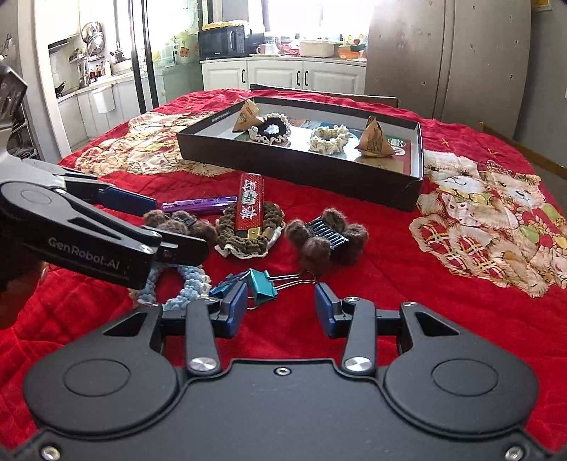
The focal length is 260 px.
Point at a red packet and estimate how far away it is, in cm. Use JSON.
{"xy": [248, 220], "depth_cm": 22.6}
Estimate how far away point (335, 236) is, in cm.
19.2
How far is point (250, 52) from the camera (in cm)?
174.6
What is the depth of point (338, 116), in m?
0.426
